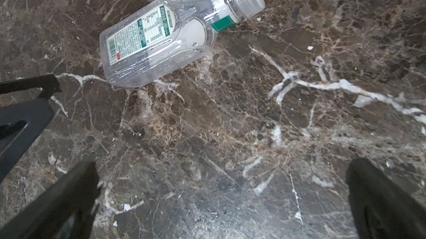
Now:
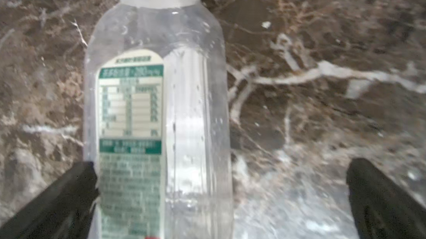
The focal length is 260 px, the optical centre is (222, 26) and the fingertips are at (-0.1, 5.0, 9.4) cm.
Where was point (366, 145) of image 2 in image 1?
[361, 138]
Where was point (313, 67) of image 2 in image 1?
[336, 81]
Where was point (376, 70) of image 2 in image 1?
[377, 93]
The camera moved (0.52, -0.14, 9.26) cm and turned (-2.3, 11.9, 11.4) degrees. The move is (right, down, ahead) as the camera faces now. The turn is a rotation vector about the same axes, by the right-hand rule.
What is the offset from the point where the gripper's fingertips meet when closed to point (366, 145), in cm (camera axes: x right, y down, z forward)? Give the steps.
Same point in image 1: (361, 138)
Lens distortion: small
Without the rotation = (361, 138) rotated by (2.3, -11.9, -11.4) degrees = (312, 95)
Shift in x = 312 − 366 = -54 px
Pixels from centre = 312 − 222 = 90 px
Depth = (focal length × move right − pixels from centre × move ahead) / shift = (260 × 0.52 − 90 × 9.26) / (-54) = (135.2 − 833.4) / (-54) = -698.2 / (-54) = 12.9 cm
Right of the camera ≈ 7.2 cm
Down from the camera ≈ 5.6 cm
Offset = (right, down, depth) − fingertips = (7.2, 5.6, 12.9) − (-0.1, 5.0, 9.4) = (7.3, 0.6, 3.5) cm
Would closing now pinch that exact spot? no
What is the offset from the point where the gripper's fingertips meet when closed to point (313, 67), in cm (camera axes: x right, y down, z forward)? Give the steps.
Same point in image 1: (336, 81)
Lens distortion: small
Without the rotation = (336, 81) rotated by (2.3, -11.9, -11.4) degrees = (283, 50)
Shift in x = 283 − 313 = -30 px
Pixels from centre = 283 − 222 = 61 px
Depth = (focal length × move right − pixels from centre × move ahead) / shift = (260 × 0.52 − 61 × 9.26) / (-30) = (135.2 − 564.86) / (-30) = -429.66 / (-30) = 14.3 cm
Right of the camera ≈ 5.0 cm
Down from the camera ≈ 2.1 cm
Offset = (right, down, depth) − fingertips = (5.0, 2.1, 14.3) − (-0.1, 5.0, 9.4) = (5.1, -2.9, 4.9) cm
Would closing now pinch that exact spot? no
